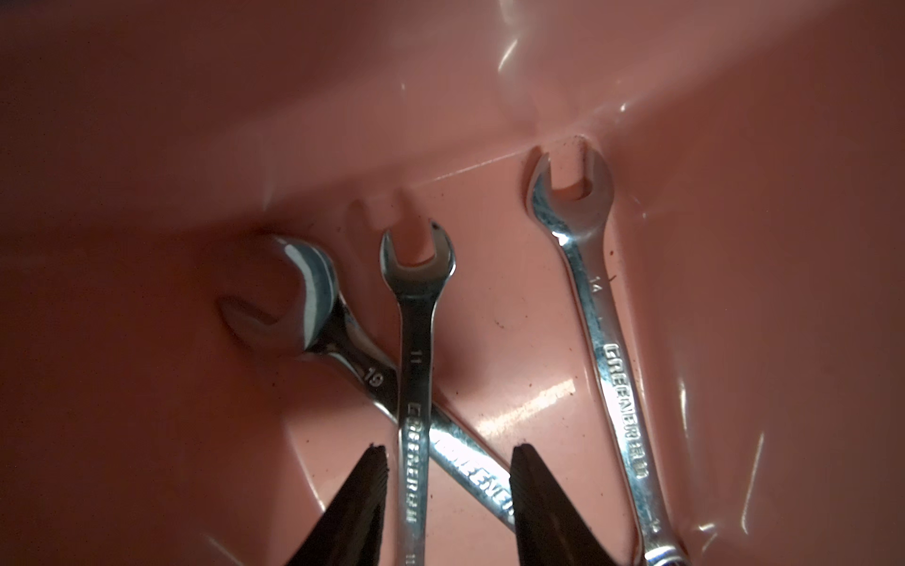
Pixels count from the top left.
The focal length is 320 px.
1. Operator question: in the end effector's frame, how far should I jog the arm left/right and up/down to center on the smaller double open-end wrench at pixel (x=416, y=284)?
0.4 in to the left, 1.5 in up
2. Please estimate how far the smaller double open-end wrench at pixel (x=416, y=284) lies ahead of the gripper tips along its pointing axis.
Approx. 1.4 in
